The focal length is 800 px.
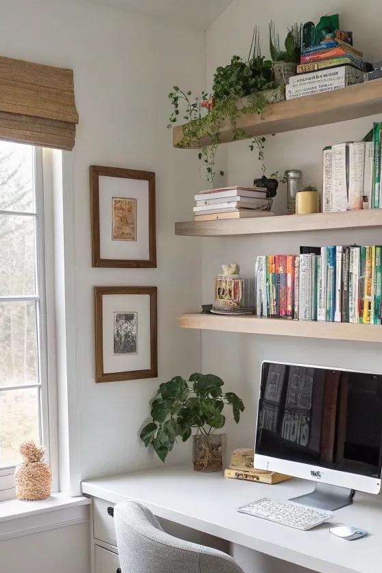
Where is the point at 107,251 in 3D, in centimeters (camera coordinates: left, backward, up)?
(31, -300, 12)

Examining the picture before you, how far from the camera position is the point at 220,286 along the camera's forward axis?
3.01m

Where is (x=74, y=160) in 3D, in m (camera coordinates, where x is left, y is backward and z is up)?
(0.41, -2.93, 0.44)

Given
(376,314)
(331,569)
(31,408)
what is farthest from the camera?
(31,408)

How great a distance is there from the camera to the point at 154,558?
1.92 m

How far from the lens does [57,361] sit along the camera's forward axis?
2.94 m

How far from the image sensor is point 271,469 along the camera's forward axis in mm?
2622

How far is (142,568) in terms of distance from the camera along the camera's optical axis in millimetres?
1975

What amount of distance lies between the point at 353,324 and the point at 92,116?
125 cm

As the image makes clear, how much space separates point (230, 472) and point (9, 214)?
1194 mm

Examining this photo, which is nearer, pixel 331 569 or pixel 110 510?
pixel 331 569

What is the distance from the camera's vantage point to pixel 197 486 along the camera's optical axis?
274 centimetres

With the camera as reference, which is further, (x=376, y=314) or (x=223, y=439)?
(x=223, y=439)

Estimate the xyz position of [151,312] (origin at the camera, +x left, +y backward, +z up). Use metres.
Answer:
(0.15, -3.13, -0.10)

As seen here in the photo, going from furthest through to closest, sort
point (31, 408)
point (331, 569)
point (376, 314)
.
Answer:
point (31, 408) > point (376, 314) > point (331, 569)

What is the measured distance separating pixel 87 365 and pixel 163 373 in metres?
0.36

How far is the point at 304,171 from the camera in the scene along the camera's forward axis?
9.52 ft

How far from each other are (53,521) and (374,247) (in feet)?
4.80

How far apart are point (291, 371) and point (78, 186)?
1.02 meters

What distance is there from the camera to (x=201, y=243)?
3.31m

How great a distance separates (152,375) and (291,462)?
78cm

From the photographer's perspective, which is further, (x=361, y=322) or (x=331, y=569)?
(x=361, y=322)

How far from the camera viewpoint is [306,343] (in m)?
2.87
